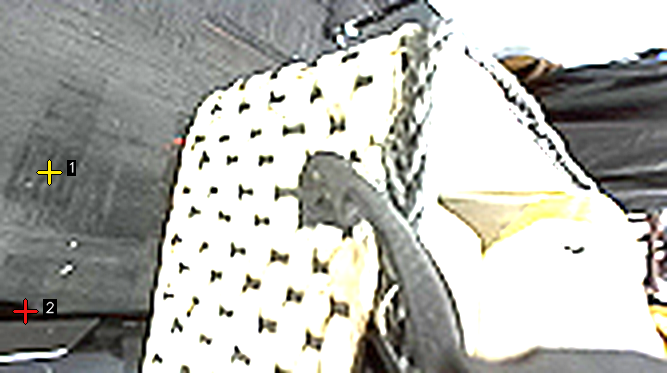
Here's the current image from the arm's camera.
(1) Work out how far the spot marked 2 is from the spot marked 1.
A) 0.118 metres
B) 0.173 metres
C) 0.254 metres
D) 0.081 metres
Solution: C
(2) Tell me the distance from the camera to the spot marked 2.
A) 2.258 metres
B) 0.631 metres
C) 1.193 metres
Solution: B
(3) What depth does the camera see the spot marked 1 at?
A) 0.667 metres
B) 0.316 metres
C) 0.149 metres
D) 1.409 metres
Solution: A
